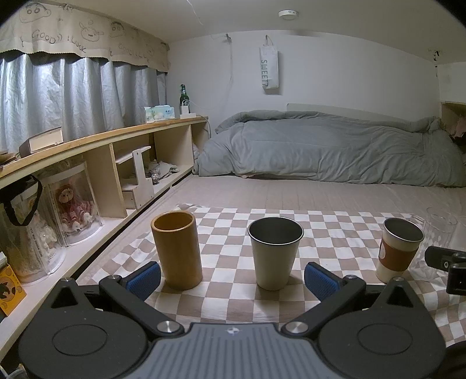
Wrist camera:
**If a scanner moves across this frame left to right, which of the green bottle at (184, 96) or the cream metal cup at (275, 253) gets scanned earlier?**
the green bottle

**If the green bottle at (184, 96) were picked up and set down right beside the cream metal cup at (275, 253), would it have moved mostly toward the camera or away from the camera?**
toward the camera

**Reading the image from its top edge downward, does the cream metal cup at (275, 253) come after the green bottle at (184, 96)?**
yes

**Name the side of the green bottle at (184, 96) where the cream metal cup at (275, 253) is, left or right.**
right

